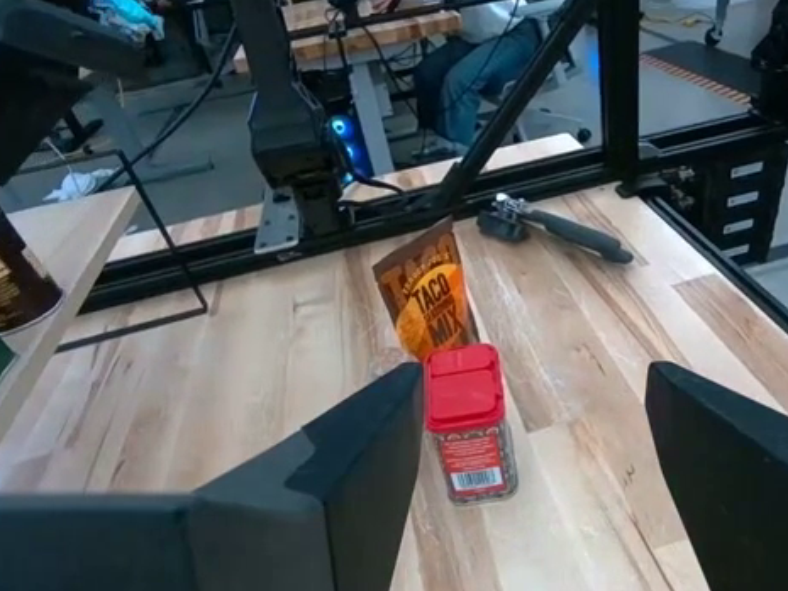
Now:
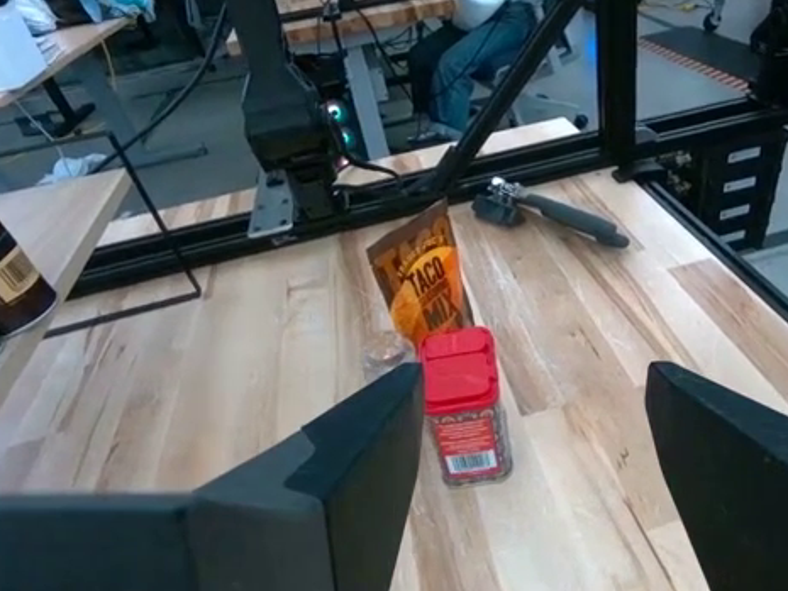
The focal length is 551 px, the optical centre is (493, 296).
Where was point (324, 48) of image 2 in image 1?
[330, 64]
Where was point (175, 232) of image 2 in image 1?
[182, 248]
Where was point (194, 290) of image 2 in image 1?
[200, 306]
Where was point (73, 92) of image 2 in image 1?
[82, 108]
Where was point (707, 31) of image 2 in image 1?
[709, 45]
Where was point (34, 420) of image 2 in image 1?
[41, 437]
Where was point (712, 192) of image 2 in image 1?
[715, 206]
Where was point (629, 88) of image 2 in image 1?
[632, 104]
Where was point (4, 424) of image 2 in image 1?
[11, 440]
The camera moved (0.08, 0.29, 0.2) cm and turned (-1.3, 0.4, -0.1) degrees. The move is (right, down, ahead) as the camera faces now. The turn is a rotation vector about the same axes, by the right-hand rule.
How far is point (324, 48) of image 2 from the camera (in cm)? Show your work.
Match in image 1: (330, 64)
Lens distortion: small
Corrected for the turn = (330, 64) rotated by (1.3, -0.4, 0.1) degrees = (325, 48)
Shift in x = 325 - 324 = 1 px, too small to triangulate
Depth ≈ 193.5 cm
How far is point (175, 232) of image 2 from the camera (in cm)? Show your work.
Match in image 1: (182, 248)
Lens distortion: small
Corrected for the turn = (182, 248) rotated by (1.3, -0.4, 0.1) degrees = (176, 235)
Shift in y = 235 - 232 = 3 px, too small to triangulate
Depth ≈ 65.9 cm
